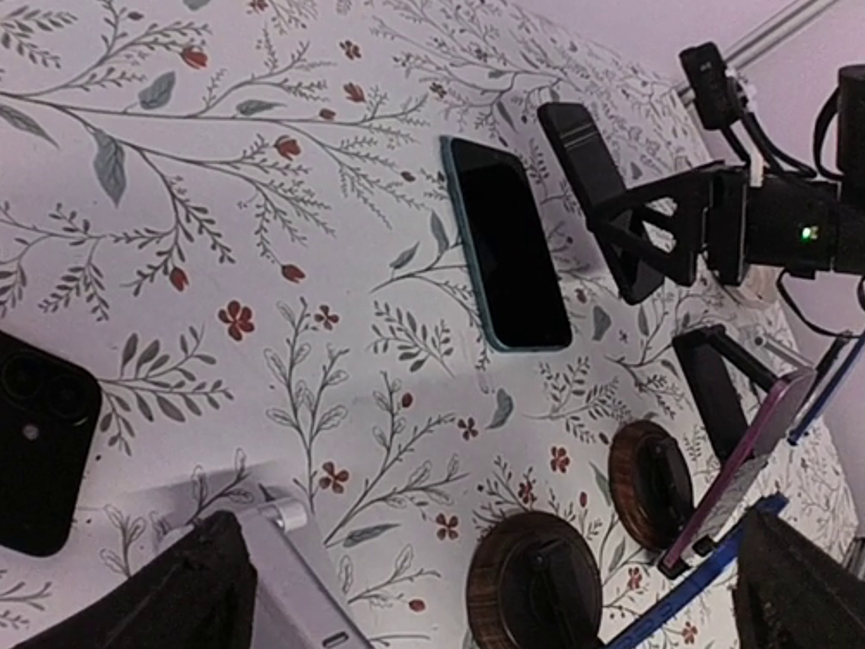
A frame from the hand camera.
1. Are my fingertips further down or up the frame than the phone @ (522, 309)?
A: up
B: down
B
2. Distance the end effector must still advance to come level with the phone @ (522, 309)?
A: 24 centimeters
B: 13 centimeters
A
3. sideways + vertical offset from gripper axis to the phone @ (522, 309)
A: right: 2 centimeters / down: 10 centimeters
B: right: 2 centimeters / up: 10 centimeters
A
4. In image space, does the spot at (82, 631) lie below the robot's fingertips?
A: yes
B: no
A
